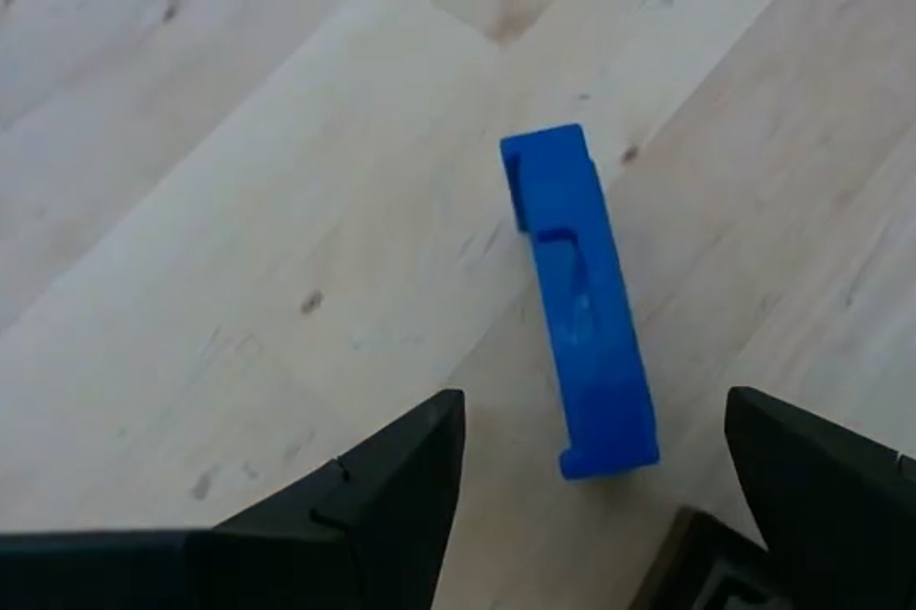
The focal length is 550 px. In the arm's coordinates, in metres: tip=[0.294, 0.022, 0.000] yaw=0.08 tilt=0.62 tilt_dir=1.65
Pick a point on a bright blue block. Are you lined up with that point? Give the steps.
Bright blue block: pixel (580, 305)
Where the gripper would land if it went straight down: (593, 406)
Error right in the picture ≈ -0.003 m
Error up in the picture ≈ 0.014 m
Picture right, in the arm's axes = (cos(yaw), sin(yaw)) = (cos(0.08), sin(0.08)) = (0.997, 0.080)
Picture up, in the arm's axes = (-sin(yaw), cos(yaw)) = (-0.080, 0.997)
Move = error right × picture right + error up × picture up = -0.003 × (0.997, 0.080) + 0.014 × (-0.080, 0.997) = (-0.004, 0.014) m
New position = tip + move = (0.294, 0.022) + (-0.004, 0.014) = (0.290, 0.036) m
Length of the move = √((-0.004)² + 0.014²) = 0.015 m
Lined up (within 0.02 m)? 0.015 < 0.02, so yes
